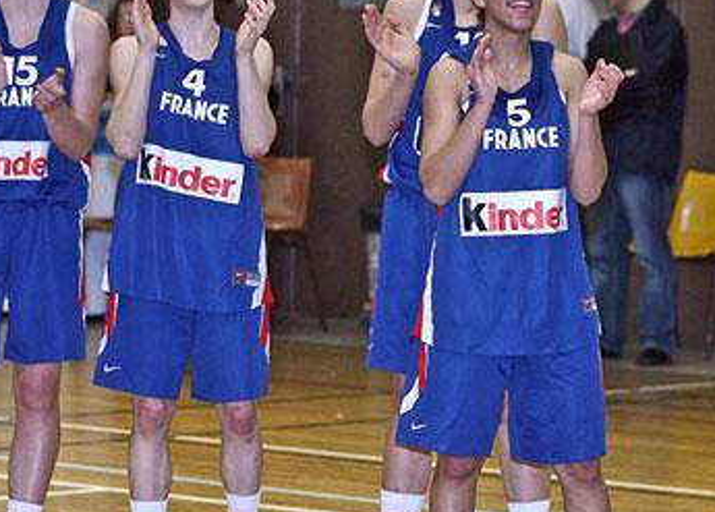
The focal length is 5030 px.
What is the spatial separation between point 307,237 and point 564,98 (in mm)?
19903

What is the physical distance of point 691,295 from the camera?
3035 cm

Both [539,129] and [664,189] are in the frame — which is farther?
[664,189]

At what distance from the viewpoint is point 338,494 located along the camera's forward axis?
18774 mm

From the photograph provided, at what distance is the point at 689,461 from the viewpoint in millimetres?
21273

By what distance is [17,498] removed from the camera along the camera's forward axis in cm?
1447

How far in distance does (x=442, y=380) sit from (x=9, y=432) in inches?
362

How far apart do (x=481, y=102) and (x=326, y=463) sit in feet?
26.6

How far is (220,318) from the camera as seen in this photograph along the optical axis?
14.1m

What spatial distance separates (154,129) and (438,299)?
5.56ft

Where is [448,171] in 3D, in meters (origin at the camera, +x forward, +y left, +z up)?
(12.53, -0.23, 0.21)

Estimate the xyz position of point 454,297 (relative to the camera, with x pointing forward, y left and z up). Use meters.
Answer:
(12.60, -0.24, -0.10)

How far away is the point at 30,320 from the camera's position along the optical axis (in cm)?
1431

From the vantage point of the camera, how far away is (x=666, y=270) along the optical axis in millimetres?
28387

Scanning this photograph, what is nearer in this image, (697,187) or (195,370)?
(195,370)

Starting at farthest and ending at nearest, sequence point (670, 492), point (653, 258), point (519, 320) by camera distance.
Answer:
point (653, 258), point (670, 492), point (519, 320)

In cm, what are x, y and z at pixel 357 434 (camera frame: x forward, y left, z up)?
(2227, 0, -79)

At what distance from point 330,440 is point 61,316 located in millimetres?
7495

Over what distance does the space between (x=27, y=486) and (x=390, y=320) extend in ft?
3.95

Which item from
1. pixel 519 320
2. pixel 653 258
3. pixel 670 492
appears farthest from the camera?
pixel 653 258

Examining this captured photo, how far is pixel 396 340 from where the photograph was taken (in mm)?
14069

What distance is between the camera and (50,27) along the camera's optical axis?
1446 centimetres
